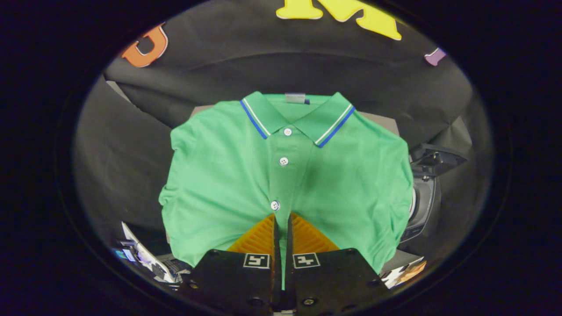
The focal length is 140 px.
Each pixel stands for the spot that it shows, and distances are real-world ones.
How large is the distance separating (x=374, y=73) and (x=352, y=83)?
122 mm

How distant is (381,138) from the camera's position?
0.530 feet

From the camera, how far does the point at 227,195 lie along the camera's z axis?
15.0cm

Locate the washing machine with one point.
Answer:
(422,202)

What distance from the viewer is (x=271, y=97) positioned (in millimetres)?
202

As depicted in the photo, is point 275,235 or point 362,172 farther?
point 362,172

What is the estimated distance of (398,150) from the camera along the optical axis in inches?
6.02

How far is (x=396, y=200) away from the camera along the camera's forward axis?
13.3cm

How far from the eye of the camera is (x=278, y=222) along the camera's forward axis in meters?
0.132

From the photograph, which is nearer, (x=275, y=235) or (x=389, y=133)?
(x=275, y=235)

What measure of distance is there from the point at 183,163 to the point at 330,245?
215mm

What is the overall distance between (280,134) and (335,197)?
0.108 m

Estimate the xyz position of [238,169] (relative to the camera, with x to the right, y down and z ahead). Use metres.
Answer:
(-0.055, 0.013, 0.162)

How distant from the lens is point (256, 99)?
0.653 ft

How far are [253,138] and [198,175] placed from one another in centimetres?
9.4

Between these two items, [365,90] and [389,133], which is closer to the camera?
[389,133]

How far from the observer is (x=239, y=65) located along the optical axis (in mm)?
383

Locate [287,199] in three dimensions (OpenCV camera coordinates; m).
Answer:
(0.003, 0.048, 0.143)

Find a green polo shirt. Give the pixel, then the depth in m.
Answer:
(228, 175), 0.159 m
